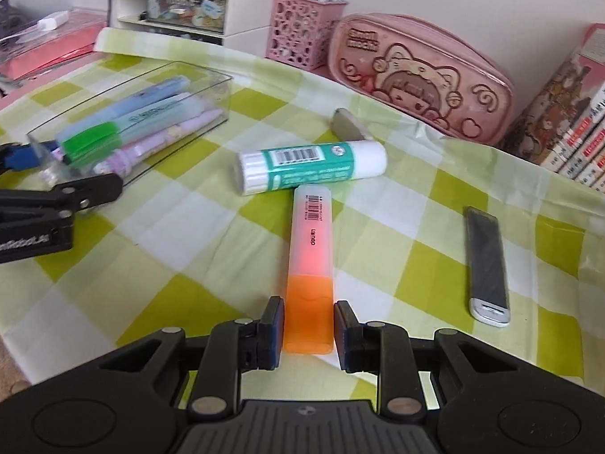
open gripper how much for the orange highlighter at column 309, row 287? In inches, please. 0.8 inches
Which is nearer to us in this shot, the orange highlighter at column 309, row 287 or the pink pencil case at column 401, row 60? The orange highlighter
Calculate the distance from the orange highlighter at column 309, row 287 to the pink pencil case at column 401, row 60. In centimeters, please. 28.7 centimeters
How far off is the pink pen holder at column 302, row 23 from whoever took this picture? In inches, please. 14.2 inches
